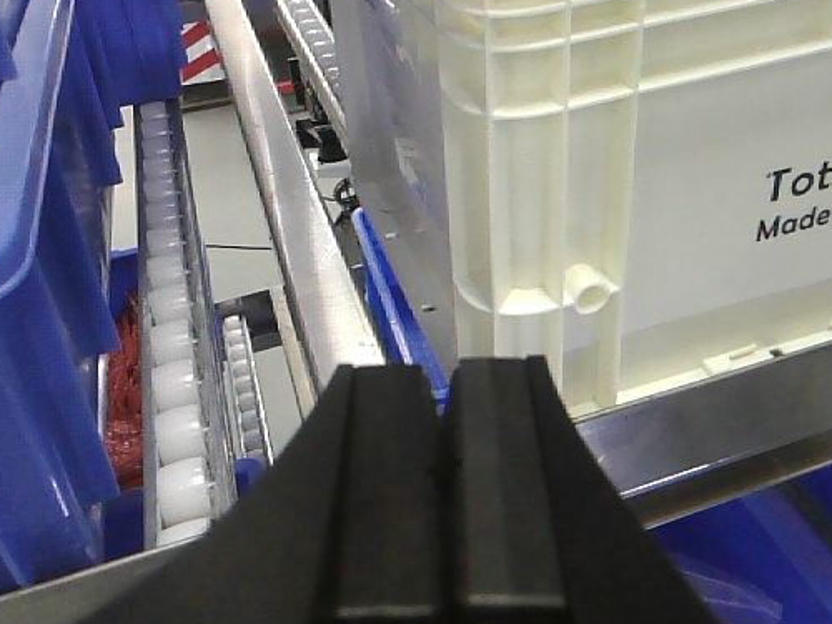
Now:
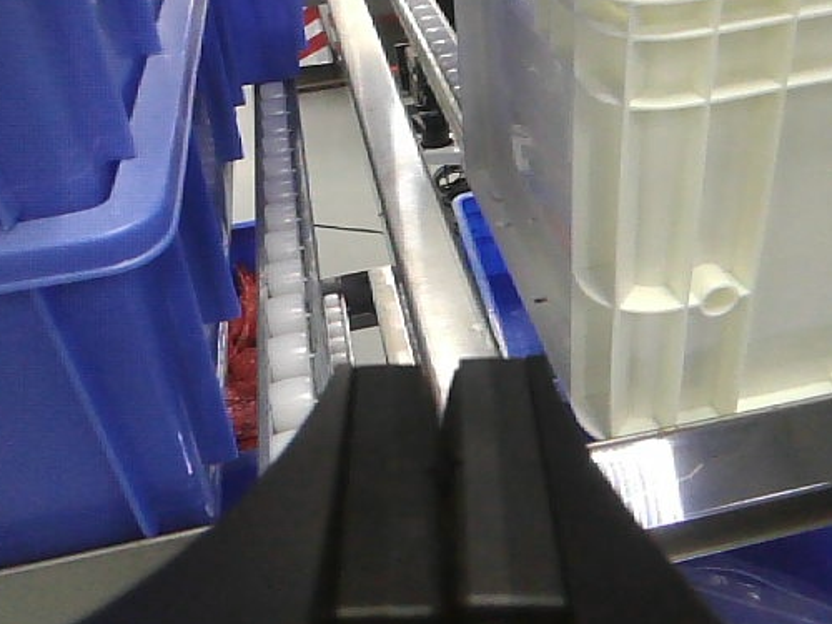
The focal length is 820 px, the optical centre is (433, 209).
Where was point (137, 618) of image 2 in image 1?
on the gripper
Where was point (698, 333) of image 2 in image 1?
[574, 331]
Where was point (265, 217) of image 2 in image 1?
[147, 242]
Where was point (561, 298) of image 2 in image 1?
[449, 306]
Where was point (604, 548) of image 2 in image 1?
on the gripper
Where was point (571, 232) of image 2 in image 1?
[449, 240]
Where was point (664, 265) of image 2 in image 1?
[539, 267]
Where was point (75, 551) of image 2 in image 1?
out of view
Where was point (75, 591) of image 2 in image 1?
out of view
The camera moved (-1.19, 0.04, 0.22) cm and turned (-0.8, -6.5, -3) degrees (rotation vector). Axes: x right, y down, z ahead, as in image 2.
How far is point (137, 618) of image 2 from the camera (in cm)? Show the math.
Same point in image 1: it moves with the camera, so can't triangulate
Estimated depth ~ 6.4 cm
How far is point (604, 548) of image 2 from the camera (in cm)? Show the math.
Same point in image 1: it moves with the camera, so can't triangulate
Estimated depth ~ 7.7 cm
